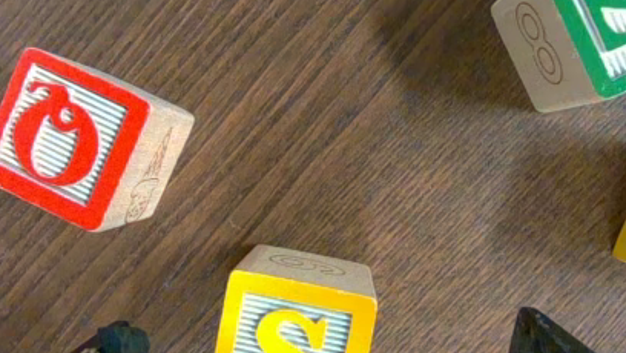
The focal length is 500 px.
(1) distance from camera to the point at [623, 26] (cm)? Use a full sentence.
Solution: The distance from the camera to the point at [623, 26] is 9.4 cm.
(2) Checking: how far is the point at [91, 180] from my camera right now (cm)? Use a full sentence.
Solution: The distance between the lens and the point at [91, 180] is 10.2 cm.
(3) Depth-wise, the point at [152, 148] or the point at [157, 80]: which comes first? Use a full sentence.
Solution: Comparing the point at [152, 148] with the point at [157, 80], the nearer to the camera is the point at [152, 148].
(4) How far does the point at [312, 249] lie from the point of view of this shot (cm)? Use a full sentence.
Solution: The picture puts the point at [312, 249] at a depth of 13.1 cm.
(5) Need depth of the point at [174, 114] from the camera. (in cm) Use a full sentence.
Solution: From the lens, the point at [174, 114] is about 11.5 cm away.
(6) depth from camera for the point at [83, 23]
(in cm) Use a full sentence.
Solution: The distance between the lens and the point at [83, 23] is 13.2 cm.
